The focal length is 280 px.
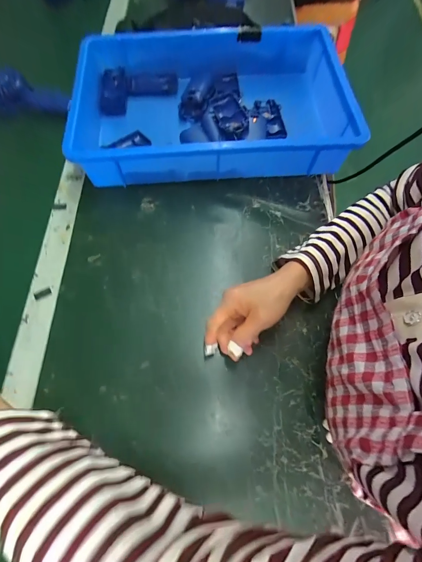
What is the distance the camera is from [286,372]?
356 millimetres

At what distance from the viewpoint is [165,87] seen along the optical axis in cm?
57.4

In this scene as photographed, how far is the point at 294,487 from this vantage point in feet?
1.011

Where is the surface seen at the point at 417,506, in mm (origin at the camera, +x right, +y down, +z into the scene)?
(100, 109, 137)

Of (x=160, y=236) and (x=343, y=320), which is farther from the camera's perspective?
(x=160, y=236)

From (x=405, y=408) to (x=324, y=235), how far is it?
231mm

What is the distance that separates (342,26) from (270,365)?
1.678 metres

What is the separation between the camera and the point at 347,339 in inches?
10.31

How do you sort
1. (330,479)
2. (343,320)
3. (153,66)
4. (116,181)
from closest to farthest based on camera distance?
(343,320) → (330,479) → (116,181) → (153,66)

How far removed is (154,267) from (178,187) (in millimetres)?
152

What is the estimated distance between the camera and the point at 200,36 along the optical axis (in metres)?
0.571

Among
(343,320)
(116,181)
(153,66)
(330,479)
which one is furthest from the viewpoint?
(153,66)

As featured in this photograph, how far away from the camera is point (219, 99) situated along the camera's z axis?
53.1 centimetres

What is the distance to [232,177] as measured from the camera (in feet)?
1.531

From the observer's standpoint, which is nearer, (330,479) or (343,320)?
(343,320)

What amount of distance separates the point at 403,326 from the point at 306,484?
0.212 metres

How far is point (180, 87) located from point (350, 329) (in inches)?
23.13

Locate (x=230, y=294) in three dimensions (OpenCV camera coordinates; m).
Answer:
(0.022, 0.015, 0.323)

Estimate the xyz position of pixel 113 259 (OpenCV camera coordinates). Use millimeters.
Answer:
(-142, -31, 415)

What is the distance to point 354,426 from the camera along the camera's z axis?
0.742ft

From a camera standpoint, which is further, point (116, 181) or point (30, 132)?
point (30, 132)

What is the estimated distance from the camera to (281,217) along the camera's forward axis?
1.470ft

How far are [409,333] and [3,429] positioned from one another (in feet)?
1.058
